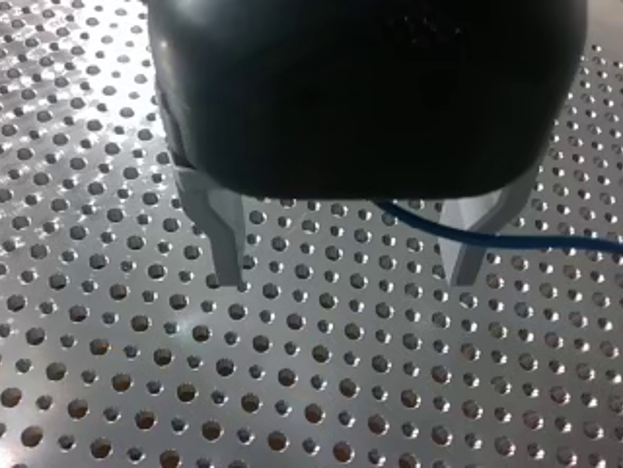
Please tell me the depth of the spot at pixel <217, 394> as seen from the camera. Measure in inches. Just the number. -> 10.2
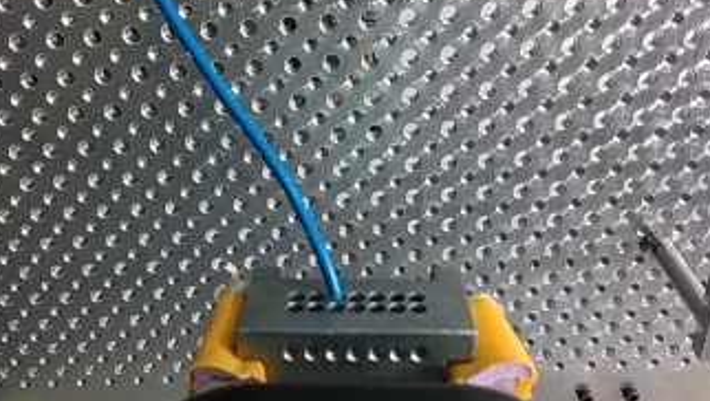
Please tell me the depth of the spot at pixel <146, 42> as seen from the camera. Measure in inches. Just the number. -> 13.4
